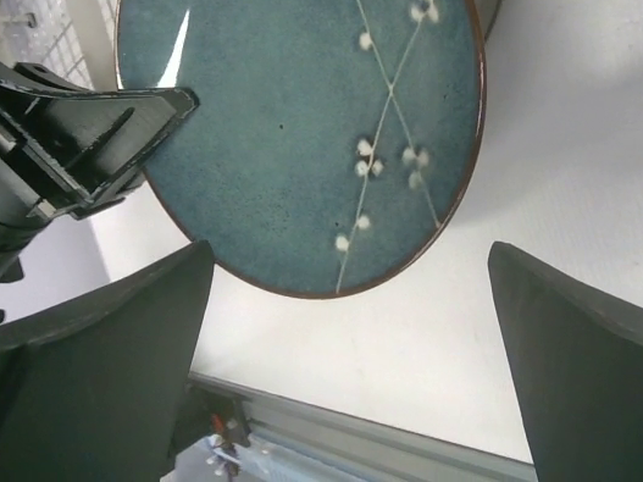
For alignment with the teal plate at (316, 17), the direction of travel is left.
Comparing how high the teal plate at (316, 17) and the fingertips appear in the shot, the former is higher.
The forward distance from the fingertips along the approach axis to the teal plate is 0.118 m.
